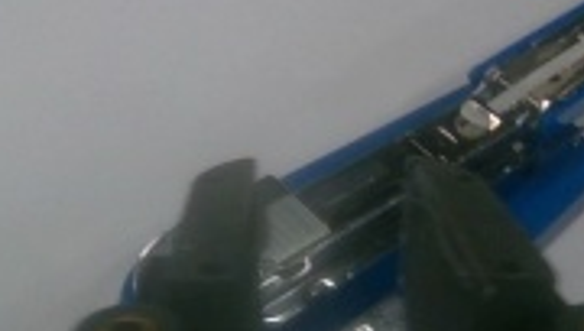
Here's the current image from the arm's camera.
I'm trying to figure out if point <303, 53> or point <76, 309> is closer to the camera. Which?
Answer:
point <76, 309>
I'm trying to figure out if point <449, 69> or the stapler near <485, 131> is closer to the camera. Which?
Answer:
the stapler near <485, 131>
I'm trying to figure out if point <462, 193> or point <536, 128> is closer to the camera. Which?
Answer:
point <462, 193>
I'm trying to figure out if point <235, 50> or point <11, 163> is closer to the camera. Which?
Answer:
point <11, 163>
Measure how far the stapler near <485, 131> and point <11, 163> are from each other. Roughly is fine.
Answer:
13 cm
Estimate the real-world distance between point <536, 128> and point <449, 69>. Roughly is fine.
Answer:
7 cm
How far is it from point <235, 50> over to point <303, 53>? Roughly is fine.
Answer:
2 cm
